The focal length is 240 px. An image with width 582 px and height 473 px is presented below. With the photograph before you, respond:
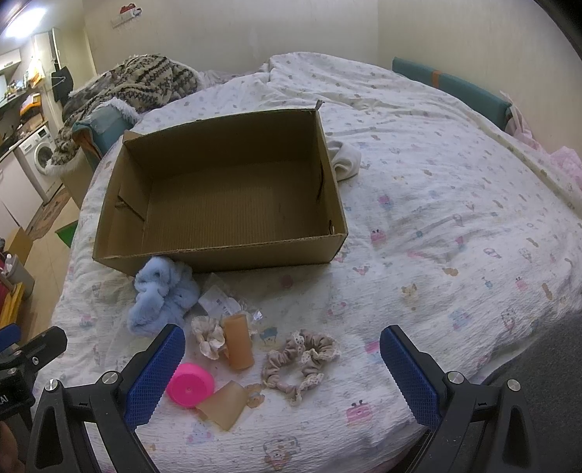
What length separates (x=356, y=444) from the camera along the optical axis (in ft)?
0.445

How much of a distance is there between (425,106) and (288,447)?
106.9 centimetres

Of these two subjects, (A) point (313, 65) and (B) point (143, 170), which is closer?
(B) point (143, 170)

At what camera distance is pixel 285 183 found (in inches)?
14.16

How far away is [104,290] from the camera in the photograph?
0.257 metres

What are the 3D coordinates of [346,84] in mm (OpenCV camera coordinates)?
(282, -774, 1011)

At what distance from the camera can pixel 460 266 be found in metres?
0.260

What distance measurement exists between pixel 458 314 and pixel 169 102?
1.114m

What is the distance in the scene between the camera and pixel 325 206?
0.297 metres

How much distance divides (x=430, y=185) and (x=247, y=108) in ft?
2.376

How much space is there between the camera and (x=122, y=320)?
23.5 centimetres

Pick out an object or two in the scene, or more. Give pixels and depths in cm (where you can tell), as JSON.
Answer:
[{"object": "cream scrunchie", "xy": [274, 369], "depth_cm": 19.2}, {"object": "white printed sheet", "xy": [441, 231], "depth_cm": 31.4}, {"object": "white cloth", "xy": [344, 158], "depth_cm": 37.6}, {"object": "beige lace scrunchie", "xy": [301, 358]}]

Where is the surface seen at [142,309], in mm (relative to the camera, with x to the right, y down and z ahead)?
(-138, 65, 185)

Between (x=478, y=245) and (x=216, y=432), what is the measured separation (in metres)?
0.402

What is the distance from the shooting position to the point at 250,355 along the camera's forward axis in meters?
0.206

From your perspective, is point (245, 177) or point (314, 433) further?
point (245, 177)

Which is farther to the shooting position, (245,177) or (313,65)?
(313,65)

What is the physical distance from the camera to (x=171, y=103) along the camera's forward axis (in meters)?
0.745
